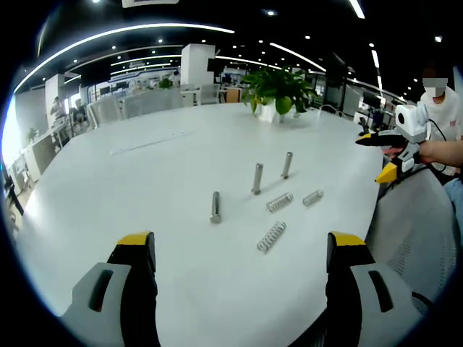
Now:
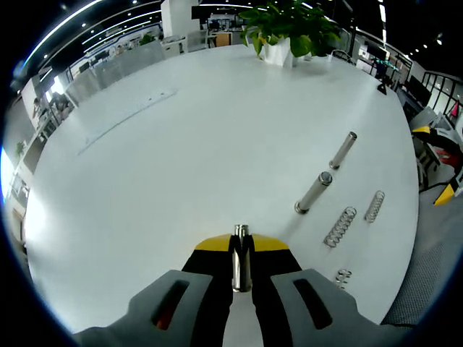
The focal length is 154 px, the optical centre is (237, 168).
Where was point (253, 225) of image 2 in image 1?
[225, 196]
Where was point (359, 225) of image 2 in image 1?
[300, 207]
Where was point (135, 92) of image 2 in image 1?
[159, 127]
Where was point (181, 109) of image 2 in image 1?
[194, 144]
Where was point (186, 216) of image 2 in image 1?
[189, 190]
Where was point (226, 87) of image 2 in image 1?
[225, 135]
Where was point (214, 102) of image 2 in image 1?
[215, 143]
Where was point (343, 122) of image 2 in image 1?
[304, 157]
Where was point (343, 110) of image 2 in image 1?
[308, 150]
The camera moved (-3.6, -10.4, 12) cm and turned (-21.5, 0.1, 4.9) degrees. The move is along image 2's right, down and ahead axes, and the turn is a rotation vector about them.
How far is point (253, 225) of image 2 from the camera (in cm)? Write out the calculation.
Same point in image 1: (225, 196)
Lens distortion: small
With the camera's turn undone = (225, 196) rotated by (21.5, -0.1, -4.9) degrees = (225, 139)
Parallax in y = 139 - 225 = -86 px
Pixels from centre = 139 - 168 = -29 px
Depth = (focal length * move down - pixels from centre * move ahead) / parallax = (154 * (-10.4) - (-29) * 12) / (-86) = (-1601.6 - (-348)) / (-86) = -1253.6 / (-86) = 14.6 cm
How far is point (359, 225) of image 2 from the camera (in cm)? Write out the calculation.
Same point in image 1: (300, 207)
Lens distortion: too large to triangulate
Depth by eye ≈ 13.1 cm
